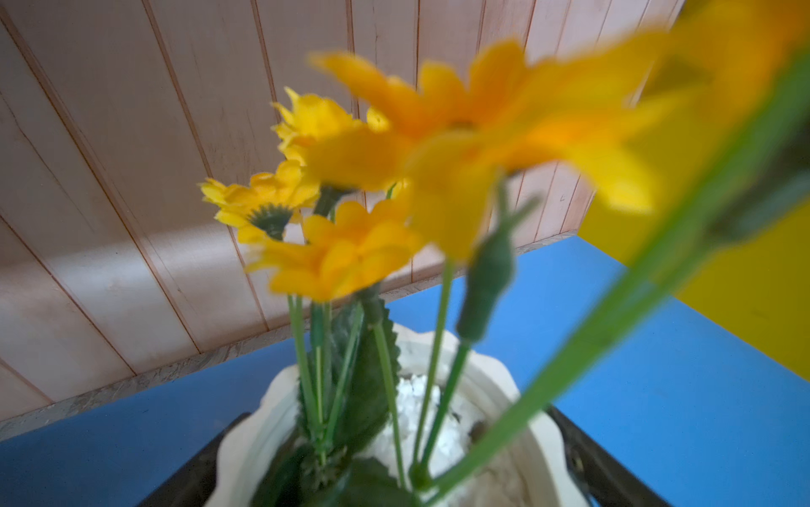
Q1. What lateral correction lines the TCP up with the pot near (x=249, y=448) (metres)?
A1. That's 0.038 m left.

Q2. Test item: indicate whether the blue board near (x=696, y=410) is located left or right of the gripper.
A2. I'm going with right.

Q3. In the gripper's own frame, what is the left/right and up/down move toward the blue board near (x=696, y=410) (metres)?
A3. It's 0.161 m right and 0.048 m down.

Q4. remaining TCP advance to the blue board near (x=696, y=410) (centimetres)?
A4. 3.9 cm more.

